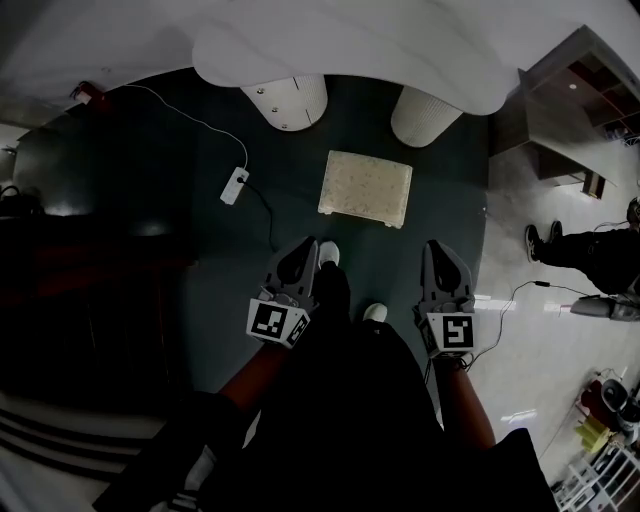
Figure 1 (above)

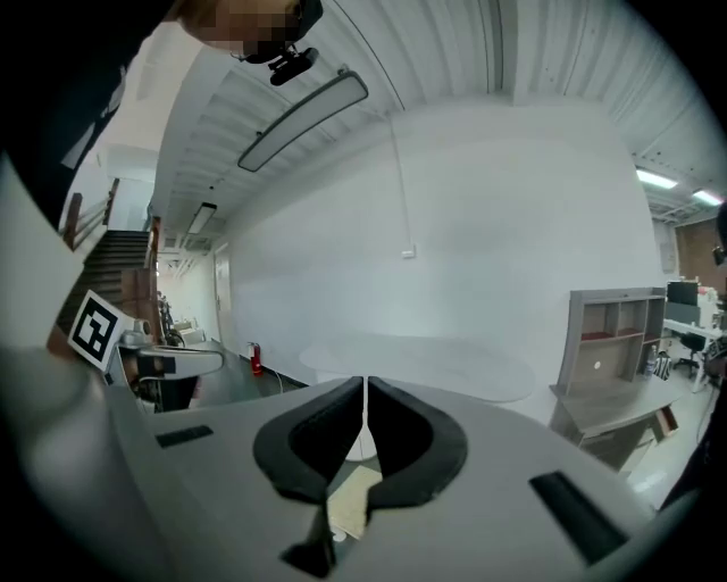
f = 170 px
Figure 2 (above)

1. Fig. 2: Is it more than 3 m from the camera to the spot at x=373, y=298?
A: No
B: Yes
A: No
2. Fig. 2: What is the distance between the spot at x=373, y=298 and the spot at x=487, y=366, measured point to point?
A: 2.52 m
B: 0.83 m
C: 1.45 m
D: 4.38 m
B: 0.83 m
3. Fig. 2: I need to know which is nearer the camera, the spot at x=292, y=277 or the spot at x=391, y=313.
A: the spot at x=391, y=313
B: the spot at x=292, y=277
A: the spot at x=391, y=313
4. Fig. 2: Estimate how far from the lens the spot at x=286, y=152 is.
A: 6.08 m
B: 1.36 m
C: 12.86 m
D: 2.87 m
B: 1.36 m
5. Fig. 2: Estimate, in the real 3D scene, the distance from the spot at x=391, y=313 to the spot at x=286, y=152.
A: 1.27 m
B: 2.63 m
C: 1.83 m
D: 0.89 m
C: 1.83 m
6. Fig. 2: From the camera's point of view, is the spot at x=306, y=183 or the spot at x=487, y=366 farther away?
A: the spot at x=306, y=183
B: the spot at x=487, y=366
A: the spot at x=306, y=183
